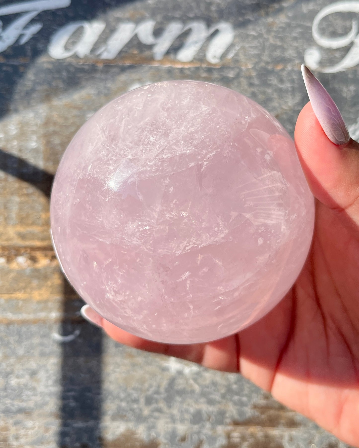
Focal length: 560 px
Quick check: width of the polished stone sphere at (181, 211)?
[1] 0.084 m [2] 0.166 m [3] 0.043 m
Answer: [1]
